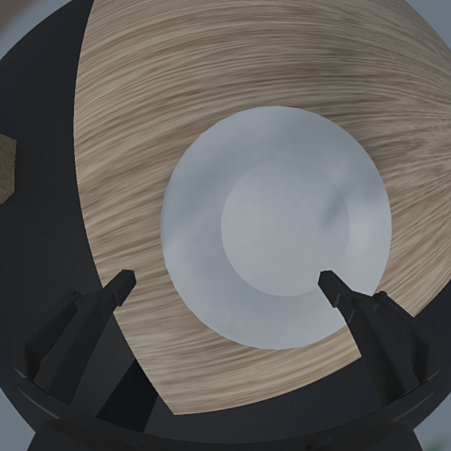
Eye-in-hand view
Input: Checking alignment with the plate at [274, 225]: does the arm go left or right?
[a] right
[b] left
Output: a
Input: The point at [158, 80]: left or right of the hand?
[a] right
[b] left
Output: b
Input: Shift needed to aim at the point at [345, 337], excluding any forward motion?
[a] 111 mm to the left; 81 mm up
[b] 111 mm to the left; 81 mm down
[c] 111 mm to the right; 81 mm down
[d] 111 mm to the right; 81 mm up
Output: c
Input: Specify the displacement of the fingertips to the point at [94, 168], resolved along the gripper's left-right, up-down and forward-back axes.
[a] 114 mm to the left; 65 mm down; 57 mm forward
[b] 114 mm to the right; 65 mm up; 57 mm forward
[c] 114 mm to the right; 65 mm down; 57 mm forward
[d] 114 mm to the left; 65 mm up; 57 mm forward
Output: d
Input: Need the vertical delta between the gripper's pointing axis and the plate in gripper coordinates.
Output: 19 mm up
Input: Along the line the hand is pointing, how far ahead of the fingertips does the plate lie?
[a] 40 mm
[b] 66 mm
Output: a
